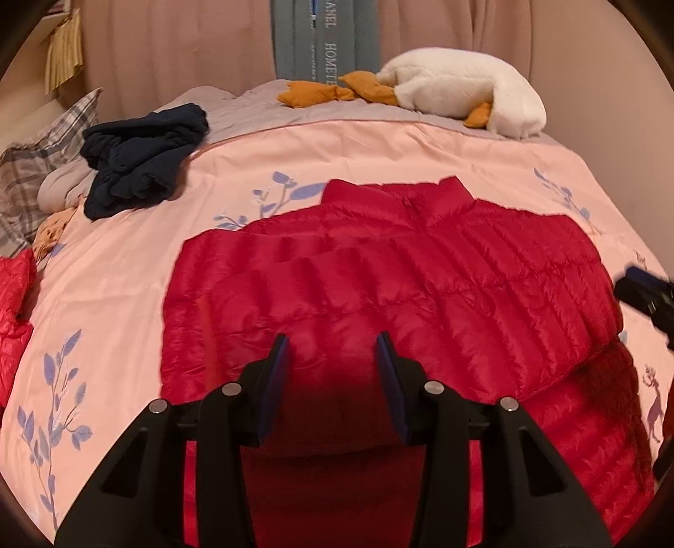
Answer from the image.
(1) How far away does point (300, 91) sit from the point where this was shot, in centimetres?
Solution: 57.3cm
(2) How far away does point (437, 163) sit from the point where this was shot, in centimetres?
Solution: 41.7cm
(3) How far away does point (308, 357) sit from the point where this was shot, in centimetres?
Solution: 12.4cm
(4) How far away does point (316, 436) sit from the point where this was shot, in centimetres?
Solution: 9.9cm
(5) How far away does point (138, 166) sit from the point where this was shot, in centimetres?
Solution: 32.6cm
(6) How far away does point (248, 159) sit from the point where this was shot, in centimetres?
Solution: 40.7cm
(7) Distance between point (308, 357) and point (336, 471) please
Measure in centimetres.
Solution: 5.9cm
